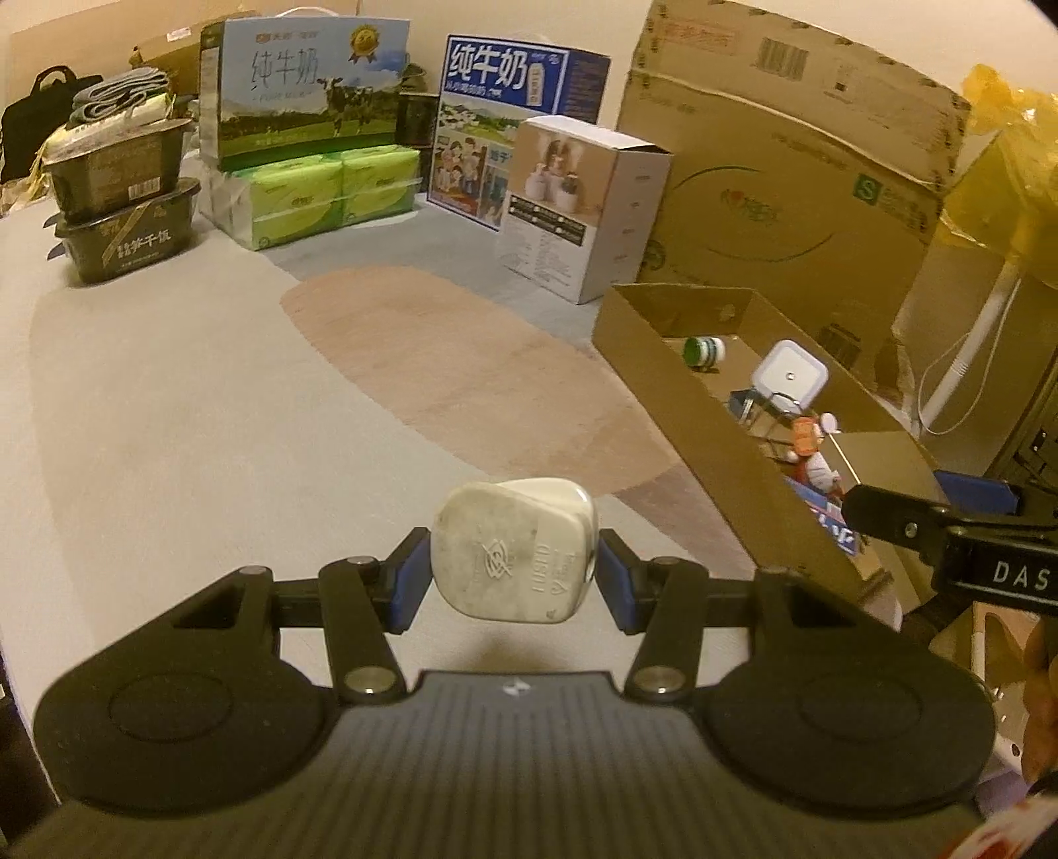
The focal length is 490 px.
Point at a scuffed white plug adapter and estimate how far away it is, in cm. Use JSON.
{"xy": [513, 552], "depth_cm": 13.3}
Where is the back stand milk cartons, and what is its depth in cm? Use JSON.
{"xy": [305, 86], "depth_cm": 47.9}
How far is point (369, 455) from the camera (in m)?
0.322
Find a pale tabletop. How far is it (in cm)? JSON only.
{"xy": [199, 430], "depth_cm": 30.6}
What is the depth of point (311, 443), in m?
0.320
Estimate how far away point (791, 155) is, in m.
0.413
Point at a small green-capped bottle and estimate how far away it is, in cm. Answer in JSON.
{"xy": [705, 351], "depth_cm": 45.7}
